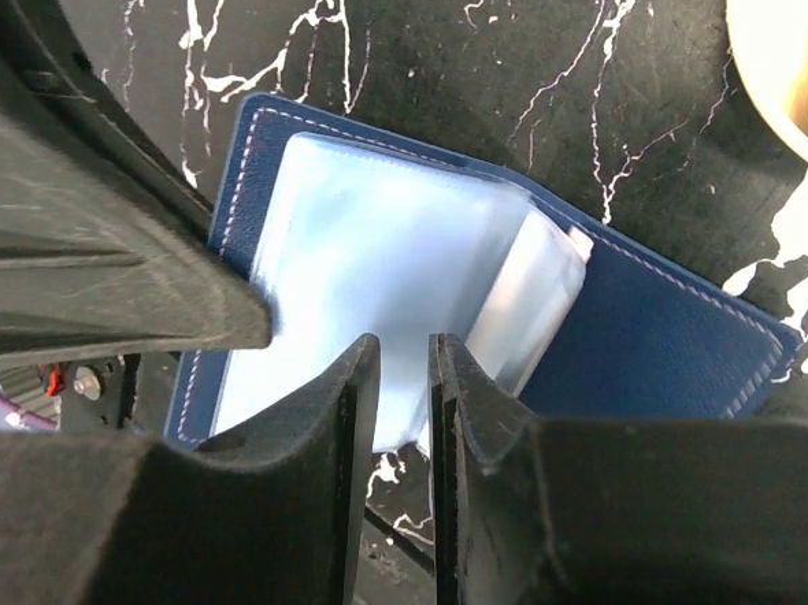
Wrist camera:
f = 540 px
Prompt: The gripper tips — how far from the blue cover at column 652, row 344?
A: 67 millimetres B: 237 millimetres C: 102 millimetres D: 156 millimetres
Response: A

